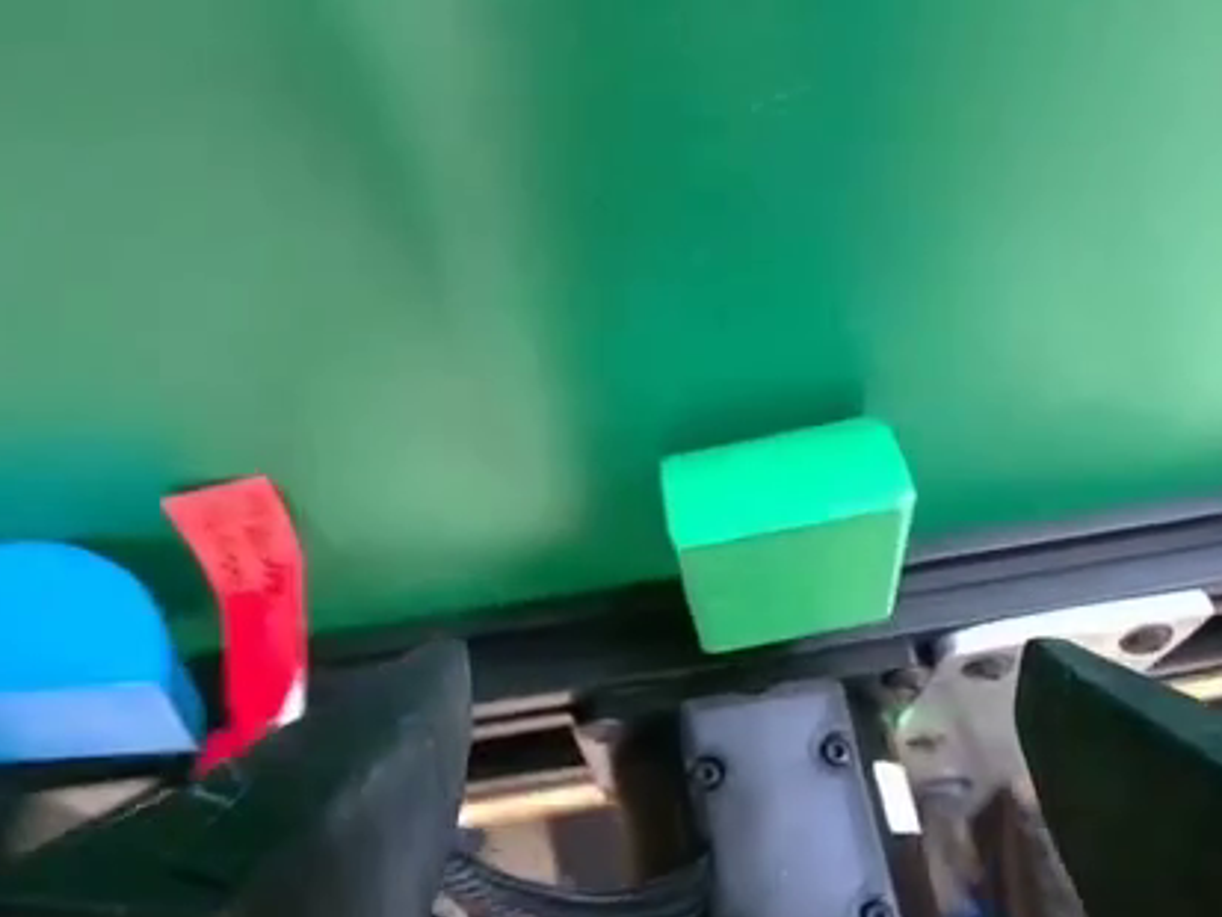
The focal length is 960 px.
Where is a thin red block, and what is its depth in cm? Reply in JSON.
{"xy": [241, 587], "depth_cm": 14.4}
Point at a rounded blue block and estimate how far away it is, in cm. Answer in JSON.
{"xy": [7, 652], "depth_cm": 13.0}
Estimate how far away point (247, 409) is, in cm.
12.4
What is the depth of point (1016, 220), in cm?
12.1
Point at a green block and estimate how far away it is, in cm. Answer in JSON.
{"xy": [788, 530], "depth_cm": 13.8}
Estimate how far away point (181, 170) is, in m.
0.093
